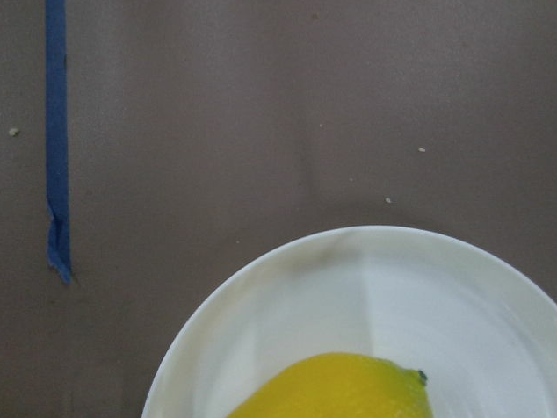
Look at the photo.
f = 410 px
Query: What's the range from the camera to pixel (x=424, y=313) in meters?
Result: 0.173 metres
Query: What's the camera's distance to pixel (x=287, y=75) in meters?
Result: 0.187 metres
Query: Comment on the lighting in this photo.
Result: The lighting is rather dim, with soft shadows inside the dish.
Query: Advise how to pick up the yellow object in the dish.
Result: Grip gently around its sides
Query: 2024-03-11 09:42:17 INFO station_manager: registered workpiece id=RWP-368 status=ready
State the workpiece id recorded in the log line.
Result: The workpiece id is RWP-368.
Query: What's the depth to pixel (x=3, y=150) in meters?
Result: 0.184 metres
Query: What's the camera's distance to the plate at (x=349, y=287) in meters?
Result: 0.173 metres
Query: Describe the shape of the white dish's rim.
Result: The rim is a smooth, rounded curve.
